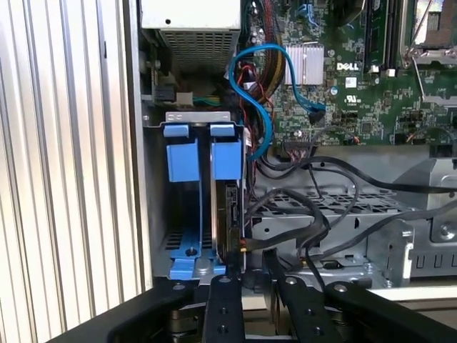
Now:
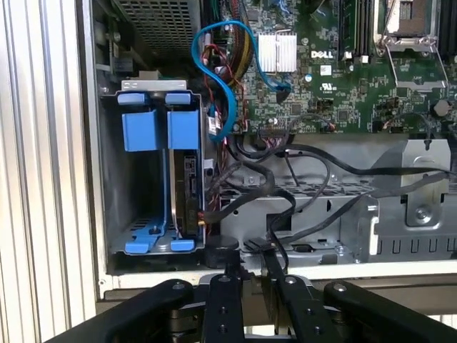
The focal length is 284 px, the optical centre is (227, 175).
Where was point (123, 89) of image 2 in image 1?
[167, 121]
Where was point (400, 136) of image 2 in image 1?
[421, 148]
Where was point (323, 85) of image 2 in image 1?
[348, 97]
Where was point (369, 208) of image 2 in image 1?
[404, 234]
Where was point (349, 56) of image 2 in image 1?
[376, 69]
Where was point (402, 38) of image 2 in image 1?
[428, 50]
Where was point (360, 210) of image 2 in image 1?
[392, 232]
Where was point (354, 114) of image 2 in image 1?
[377, 126]
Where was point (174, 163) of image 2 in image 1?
[216, 192]
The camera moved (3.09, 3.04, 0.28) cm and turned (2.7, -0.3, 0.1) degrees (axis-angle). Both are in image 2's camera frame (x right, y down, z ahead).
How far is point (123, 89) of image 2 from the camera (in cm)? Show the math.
In image 1: (167, 121)
Lens distortion: small
Corrected for the turn = (167, 121) rotated by (-2.7, 0.3, -0.1) degrees = (169, 135)
Disparity in x = 169 - 123 = 46 px
Pixels from centre = 169 - 227 = -58 px
Depth = (focal length × move right - pixels from centre × move ahead) / disparity = (284 × 3.09 - (-58) × 0.28) / 46 = (877.56 - (-16.24)) / 46 = 893.8 / 46 = 19.4 cm
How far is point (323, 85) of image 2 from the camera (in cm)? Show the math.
In image 1: (348, 97)
Lens distortion: small
Corrected for the turn = (348, 97) rotated by (-2.7, 0.3, -0.1) degrees = (348, 111)
Disparity in y = 111 - 85 = 26 px
Pixels from centre = 111 - 175 = -64 px
Depth = (focal length × move down - pixels from centre × move ahead) / disparity = (284 × 3.04 - (-64) × 0.28) / 26 = (863.36 - (-17.92)) / 26 = 881.28 / 26 = 33.9 cm
